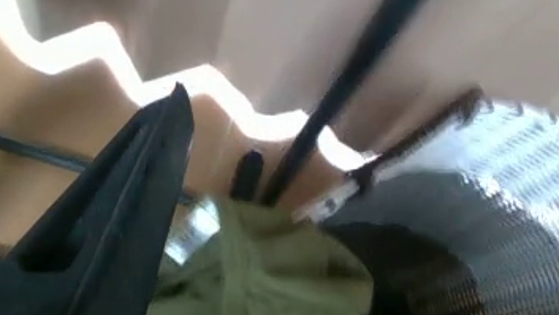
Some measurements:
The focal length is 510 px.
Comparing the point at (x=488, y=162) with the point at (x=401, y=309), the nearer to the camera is the point at (x=488, y=162).
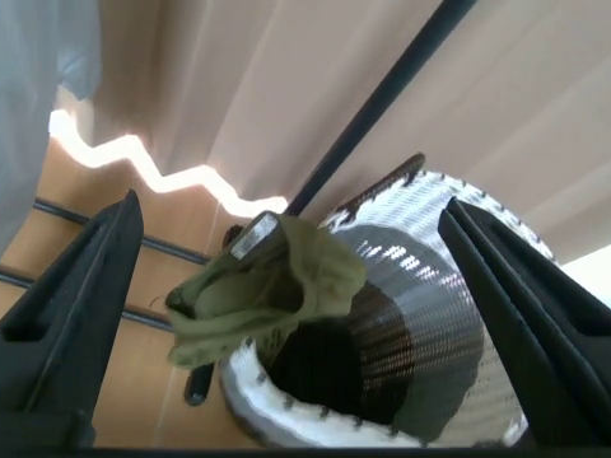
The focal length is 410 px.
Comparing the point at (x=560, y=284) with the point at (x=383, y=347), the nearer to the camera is the point at (x=560, y=284).
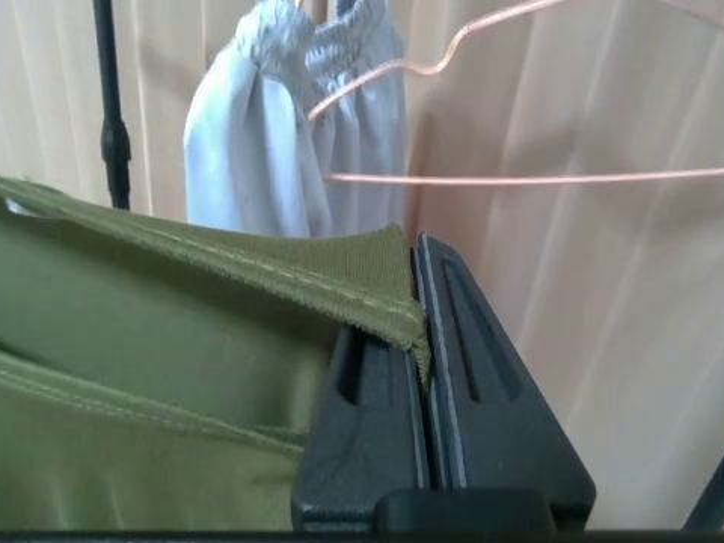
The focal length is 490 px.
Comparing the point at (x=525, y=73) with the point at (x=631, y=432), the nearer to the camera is the point at (x=525, y=73).
